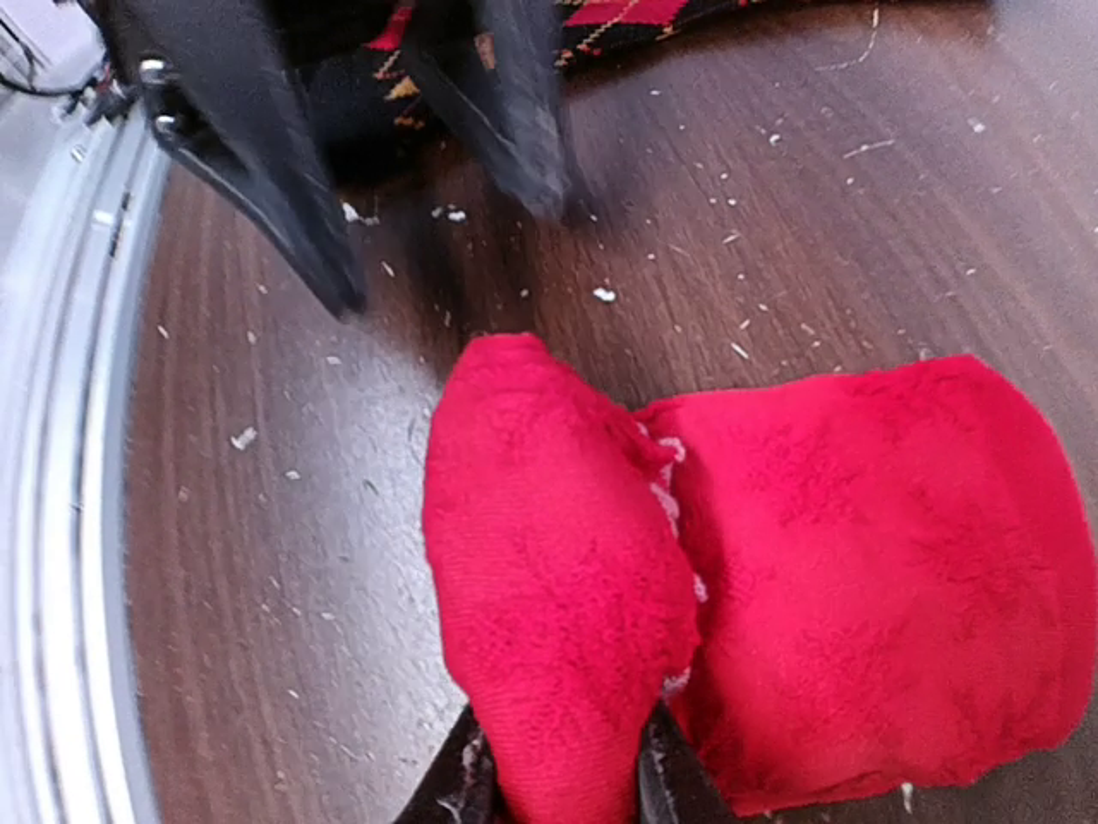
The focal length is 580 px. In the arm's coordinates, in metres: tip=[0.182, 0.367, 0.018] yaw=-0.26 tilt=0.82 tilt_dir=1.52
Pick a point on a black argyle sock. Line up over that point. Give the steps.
Black argyle sock: pixel (601, 26)
Going straight down, the gripper lands at: (566, 721)
Error right in the image ≈ 0.015 m
Error up in the image ≈ 0.188 m
Image right, in the arm's axes = (cos(yaw), sin(yaw)) = (cos(-0.26), sin(-0.26)) = (0.966, -0.257)
Image up, in the arm's axes = (-sin(yaw), cos(yaw)) = (0.257, 0.966)
Move = error right · image right + error up · image up = 0.015 · (0.966, -0.257) + 0.188 · (0.257, 0.966) = (0.063, 0.178) m
New position = tip + move = (0.182, 0.367) + (0.063, 0.178) = (0.245, 0.545) m
Length of the move = √(0.063² + 0.178²) = 0.189 m
Lined up to begin with (within 0.02 m)? 0.189 ≥ 0.02, so no
